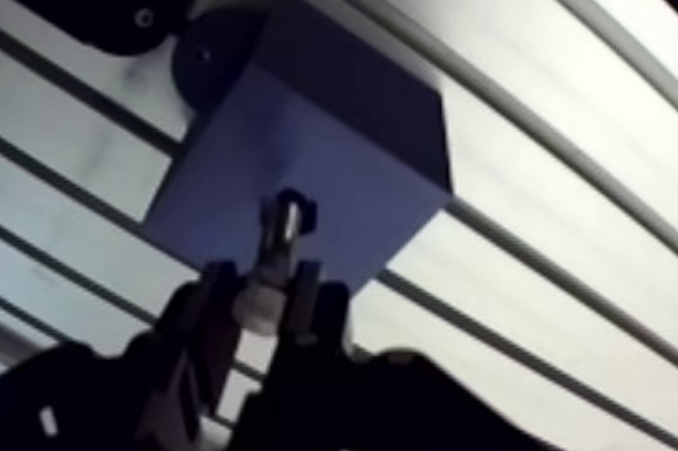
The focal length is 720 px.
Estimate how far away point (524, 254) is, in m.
0.33
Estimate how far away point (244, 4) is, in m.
0.26
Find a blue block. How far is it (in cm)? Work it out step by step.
Position in the image: (325, 127)
Edges: (213, 111), (408, 239)
Apparent size = sqrt((408 - 213)**2 + (239 - 111)**2) = 233 px
Real size ~ 7.3 cm
Distance = focal length * real size / apparent size = 720 * 7.3 / 233 = 22.6 cm
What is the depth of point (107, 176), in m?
0.30
